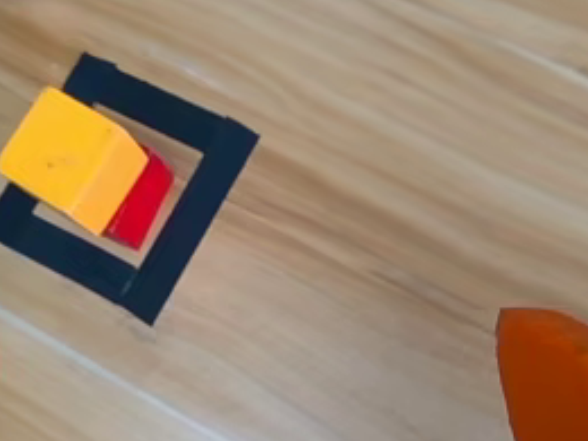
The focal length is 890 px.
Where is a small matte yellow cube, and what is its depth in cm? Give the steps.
Location: (66, 154)
Endpoints: (21, 123), (126, 194)
Size in the image = √((126 - 21)² + (194 - 123)²) = 127 px
True size ≈ 5.0 cm
Depth = focal length · true size / size in the image = 890 · 5.0 / 127 = 35.0 cm
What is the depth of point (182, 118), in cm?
42.3
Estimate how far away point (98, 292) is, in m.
0.416
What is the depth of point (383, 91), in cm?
40.6
